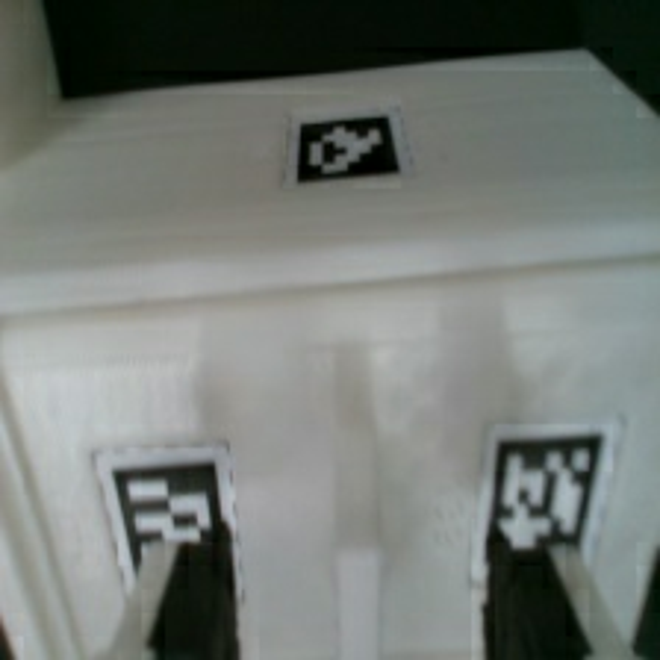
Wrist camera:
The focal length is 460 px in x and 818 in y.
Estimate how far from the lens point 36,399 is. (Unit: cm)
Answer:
8.4 cm
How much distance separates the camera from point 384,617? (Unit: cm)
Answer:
10.3 cm
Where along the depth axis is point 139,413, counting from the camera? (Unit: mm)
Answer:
86 mm
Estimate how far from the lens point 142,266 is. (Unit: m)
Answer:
0.076 m
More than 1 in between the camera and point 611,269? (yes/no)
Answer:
Yes
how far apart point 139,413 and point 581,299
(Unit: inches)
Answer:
3.1 in
